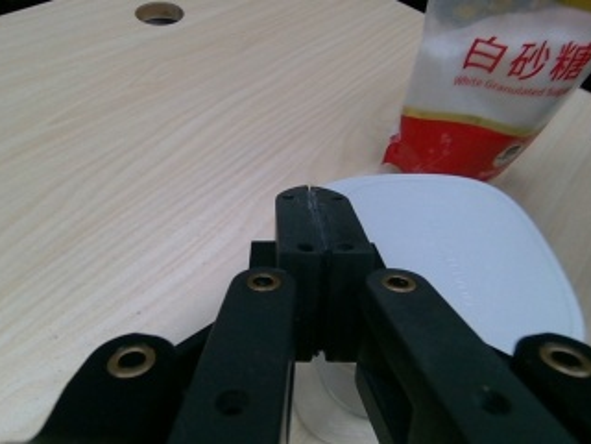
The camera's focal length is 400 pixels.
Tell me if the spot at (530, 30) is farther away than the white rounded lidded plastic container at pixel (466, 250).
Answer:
yes
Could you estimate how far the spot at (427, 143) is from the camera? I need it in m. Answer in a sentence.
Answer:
I'd estimate 0.271 meters.
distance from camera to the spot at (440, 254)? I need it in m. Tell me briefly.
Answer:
About 0.112 meters.
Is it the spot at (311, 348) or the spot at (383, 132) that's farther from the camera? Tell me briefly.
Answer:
Looks like the spot at (383, 132).
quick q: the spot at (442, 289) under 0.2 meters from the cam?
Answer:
yes
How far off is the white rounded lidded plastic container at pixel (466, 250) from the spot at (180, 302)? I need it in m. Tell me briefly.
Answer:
Straight line: 0.167 meters.
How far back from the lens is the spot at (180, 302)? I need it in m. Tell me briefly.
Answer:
0.228 meters or so.
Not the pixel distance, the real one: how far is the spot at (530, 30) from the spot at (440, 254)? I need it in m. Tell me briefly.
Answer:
roughly 0.174 meters
